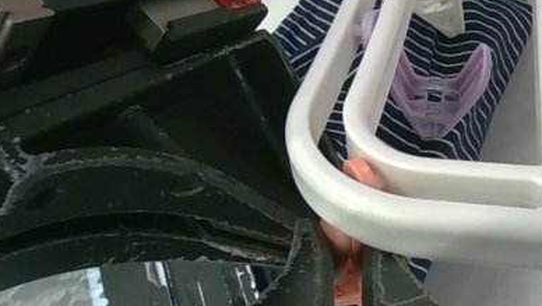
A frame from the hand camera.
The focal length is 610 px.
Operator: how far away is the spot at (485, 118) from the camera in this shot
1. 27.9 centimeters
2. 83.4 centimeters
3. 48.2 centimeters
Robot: 1.
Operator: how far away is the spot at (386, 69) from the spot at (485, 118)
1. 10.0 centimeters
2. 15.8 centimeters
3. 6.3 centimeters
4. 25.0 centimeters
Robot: 2.
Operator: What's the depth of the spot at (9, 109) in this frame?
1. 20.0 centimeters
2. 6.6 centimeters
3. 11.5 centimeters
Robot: 3.
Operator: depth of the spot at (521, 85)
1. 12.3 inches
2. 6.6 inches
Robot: 1.
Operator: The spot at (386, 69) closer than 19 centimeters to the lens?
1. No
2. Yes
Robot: 2.
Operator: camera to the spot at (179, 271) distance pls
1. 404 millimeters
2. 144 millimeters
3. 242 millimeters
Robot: 1.
